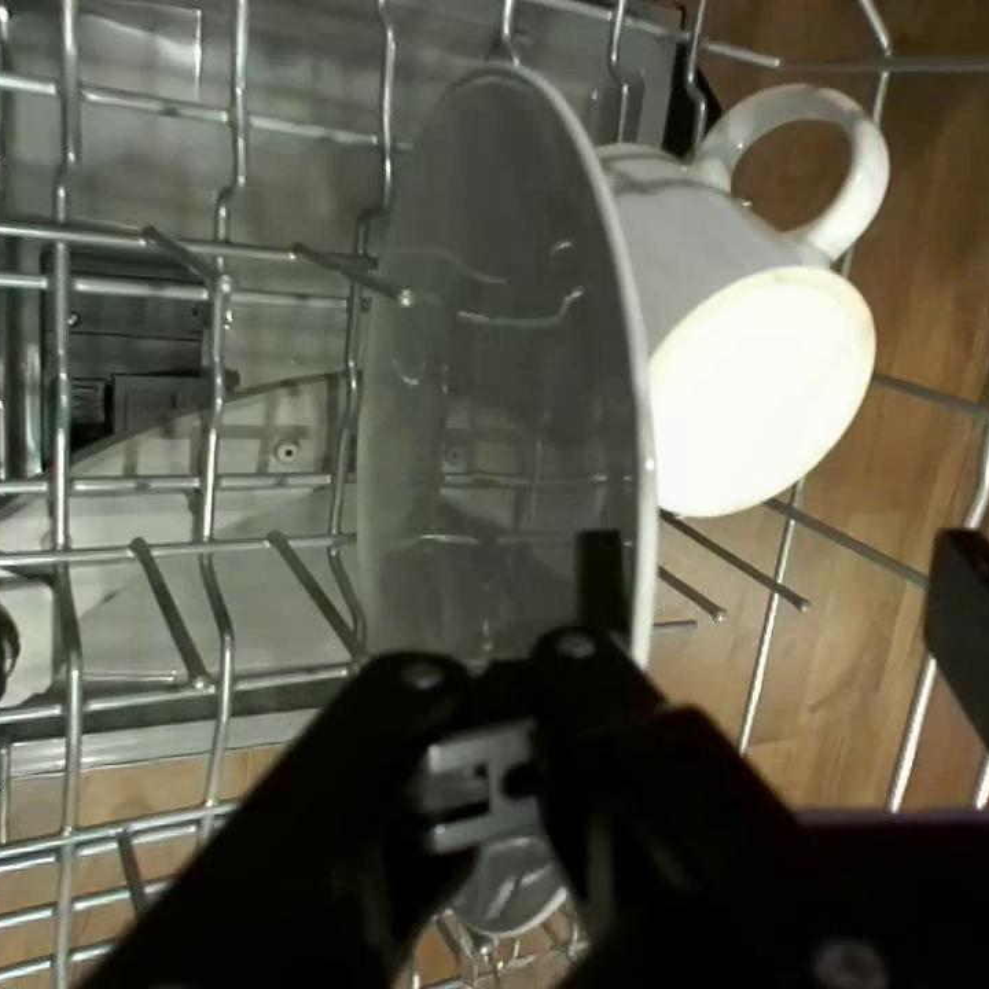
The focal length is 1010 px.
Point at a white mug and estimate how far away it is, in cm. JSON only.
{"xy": [754, 317], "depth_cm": 26.2}
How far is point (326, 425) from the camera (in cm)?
34.7
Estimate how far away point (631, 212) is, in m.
0.287
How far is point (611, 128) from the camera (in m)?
0.349
